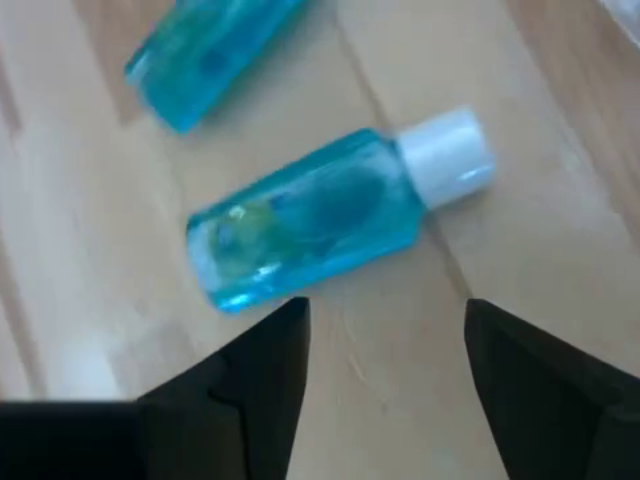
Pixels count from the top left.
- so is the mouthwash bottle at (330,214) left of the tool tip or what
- yep
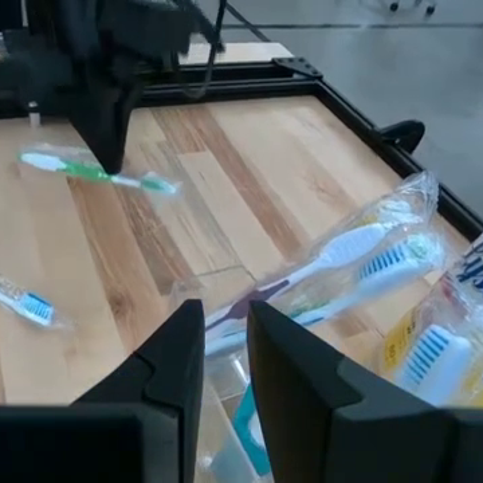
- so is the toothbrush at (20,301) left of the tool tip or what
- yep
